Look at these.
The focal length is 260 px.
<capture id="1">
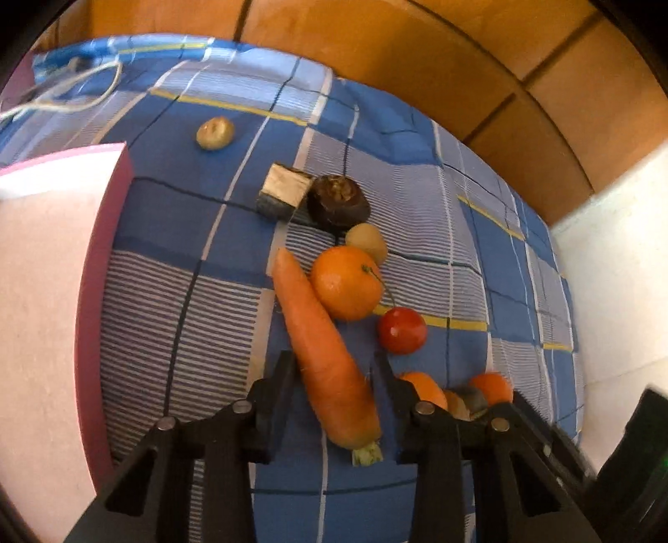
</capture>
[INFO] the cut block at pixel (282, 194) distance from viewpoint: 13.3 cm
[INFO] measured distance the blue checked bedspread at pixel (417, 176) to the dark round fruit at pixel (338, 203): 11.3 cm
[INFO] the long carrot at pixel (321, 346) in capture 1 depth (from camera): 11.4 cm
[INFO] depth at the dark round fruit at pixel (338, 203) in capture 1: 15.3 cm
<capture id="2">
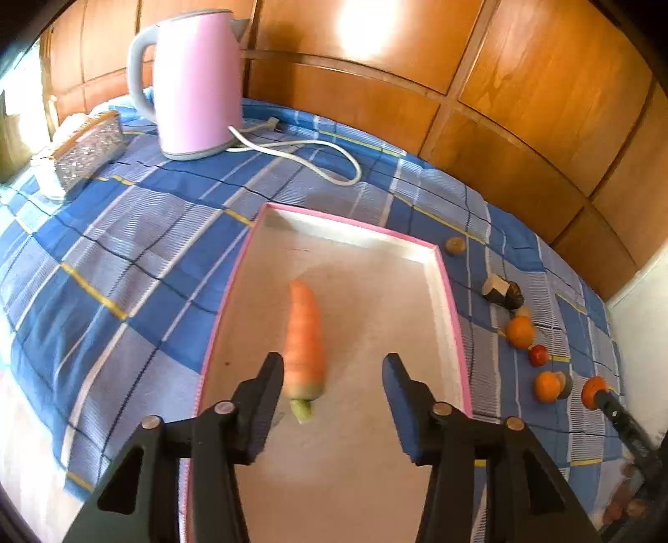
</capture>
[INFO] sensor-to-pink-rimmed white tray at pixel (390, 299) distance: 23.8 cm
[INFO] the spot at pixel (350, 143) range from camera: 42.1 cm
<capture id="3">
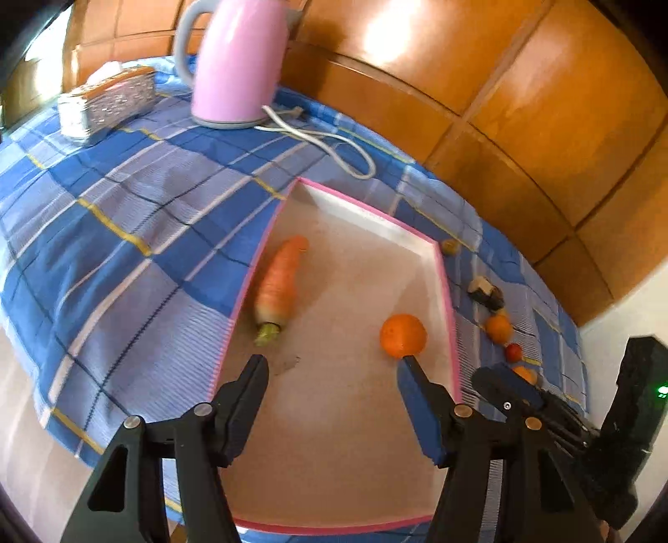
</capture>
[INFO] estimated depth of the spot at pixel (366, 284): 25.1 cm
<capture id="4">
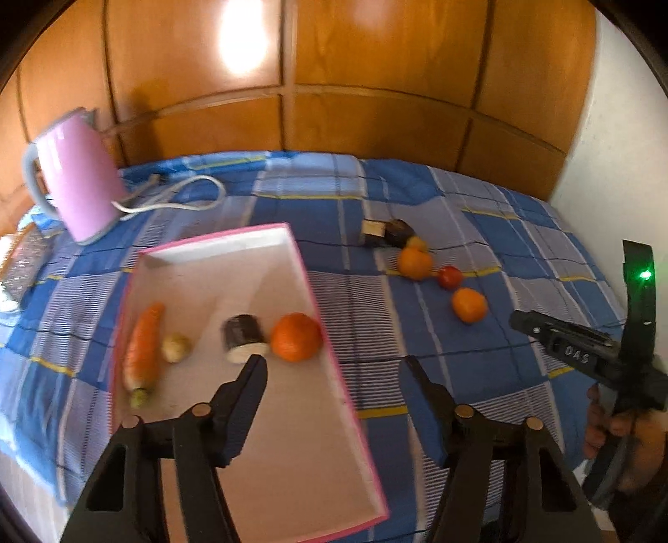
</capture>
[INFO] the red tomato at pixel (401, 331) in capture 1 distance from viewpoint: 13.8 cm
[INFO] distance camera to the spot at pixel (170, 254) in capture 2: 21.1 cm
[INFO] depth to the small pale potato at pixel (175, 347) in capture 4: 18.2 cm
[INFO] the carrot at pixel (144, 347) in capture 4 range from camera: 17.4 cm
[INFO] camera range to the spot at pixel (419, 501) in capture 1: 4.3 cm
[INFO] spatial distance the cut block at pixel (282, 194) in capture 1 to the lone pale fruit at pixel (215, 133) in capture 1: 7.7 cm
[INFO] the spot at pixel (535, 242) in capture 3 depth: 47.4 cm
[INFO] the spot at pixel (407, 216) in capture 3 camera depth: 35.9 cm
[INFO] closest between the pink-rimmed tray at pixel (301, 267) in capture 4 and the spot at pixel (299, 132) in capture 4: The pink-rimmed tray at pixel (301, 267) in capture 4
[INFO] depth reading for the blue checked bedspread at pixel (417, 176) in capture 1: 21.6 cm
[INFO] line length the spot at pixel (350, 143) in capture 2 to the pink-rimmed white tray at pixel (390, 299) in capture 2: 33.7 cm
